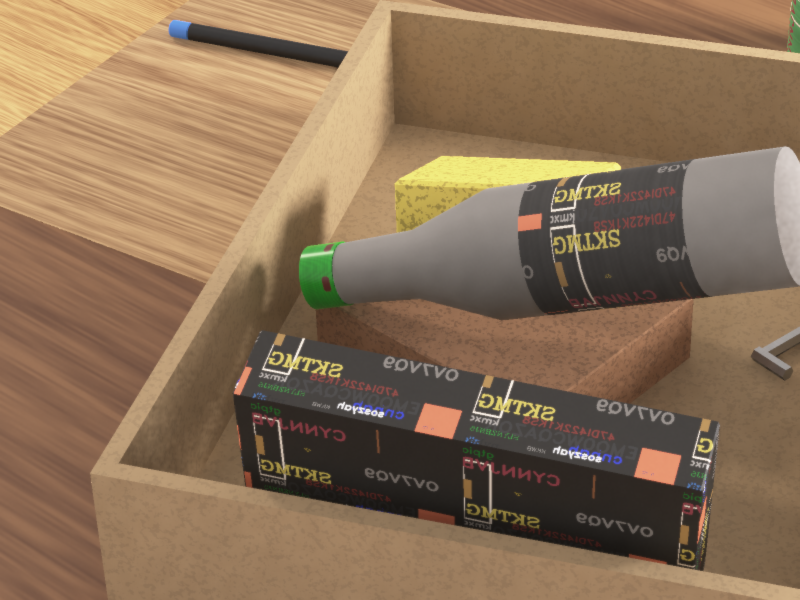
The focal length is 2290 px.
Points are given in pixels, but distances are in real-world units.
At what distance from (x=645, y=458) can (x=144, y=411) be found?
8.71 inches

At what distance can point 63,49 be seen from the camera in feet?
8.829

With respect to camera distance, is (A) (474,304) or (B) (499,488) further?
(A) (474,304)

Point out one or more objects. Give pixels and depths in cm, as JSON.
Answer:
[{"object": "bottle", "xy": [584, 242], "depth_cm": 98.4}, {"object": "pen", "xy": [257, 43], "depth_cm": 133.5}]

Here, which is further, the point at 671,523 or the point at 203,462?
the point at 203,462

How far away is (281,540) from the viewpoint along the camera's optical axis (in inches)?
36.34

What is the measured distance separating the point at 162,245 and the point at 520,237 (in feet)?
0.855

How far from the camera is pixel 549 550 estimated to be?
0.889 m

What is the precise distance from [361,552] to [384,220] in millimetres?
317

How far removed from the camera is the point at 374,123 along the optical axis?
1231 mm

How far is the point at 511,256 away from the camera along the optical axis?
998mm

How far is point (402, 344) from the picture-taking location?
105.4 cm

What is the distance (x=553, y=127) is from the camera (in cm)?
124.2

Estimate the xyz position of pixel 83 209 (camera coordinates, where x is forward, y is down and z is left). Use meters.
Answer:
(1.217, -0.048, 0.168)

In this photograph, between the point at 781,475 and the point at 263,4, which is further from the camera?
the point at 263,4

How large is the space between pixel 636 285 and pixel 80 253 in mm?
335

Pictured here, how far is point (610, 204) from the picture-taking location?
98.2 cm

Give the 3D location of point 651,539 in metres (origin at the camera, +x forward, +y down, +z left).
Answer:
(0.891, 0.093, -0.098)
